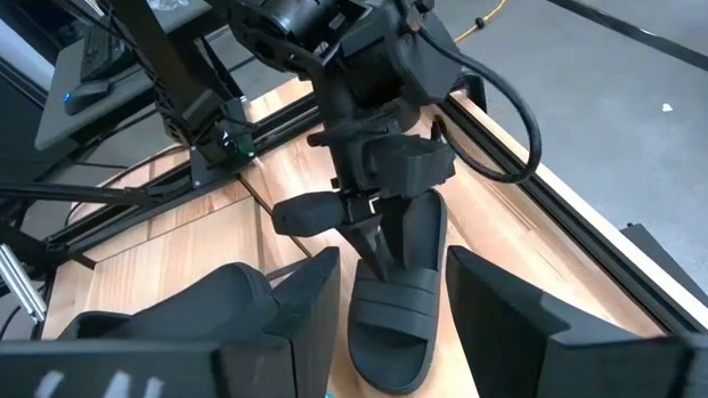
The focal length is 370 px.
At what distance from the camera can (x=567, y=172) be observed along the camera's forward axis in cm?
147.1

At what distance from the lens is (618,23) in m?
1.87

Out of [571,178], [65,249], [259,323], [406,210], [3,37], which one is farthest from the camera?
[3,37]

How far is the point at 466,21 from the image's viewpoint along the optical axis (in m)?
2.33

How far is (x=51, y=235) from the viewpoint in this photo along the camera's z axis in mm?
674

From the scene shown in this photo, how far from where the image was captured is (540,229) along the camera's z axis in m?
0.42

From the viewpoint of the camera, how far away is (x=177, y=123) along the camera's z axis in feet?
1.87

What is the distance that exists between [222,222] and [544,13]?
240.7cm

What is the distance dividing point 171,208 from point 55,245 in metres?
0.22

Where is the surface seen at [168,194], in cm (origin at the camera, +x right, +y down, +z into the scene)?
(-33.0, -0.8, 66.1)

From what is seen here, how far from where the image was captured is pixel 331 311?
0.289ft

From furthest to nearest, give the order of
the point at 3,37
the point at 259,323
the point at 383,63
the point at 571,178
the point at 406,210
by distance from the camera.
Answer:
the point at 3,37 > the point at 571,178 > the point at 406,210 > the point at 383,63 > the point at 259,323

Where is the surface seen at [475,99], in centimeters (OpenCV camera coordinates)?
(19.3, -15.6, 57.7)

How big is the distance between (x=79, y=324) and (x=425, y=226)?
32.1cm

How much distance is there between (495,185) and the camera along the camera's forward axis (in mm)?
478

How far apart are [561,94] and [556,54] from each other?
31.2 centimetres

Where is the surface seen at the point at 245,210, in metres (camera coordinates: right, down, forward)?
(-0.111, 0.012, 0.383)

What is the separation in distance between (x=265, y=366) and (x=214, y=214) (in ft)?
1.23

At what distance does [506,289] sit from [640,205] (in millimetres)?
1586

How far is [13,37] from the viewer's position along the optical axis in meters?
2.67

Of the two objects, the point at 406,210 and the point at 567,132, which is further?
the point at 567,132

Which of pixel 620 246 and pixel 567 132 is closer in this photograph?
pixel 620 246

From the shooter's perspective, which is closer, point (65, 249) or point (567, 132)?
point (65, 249)
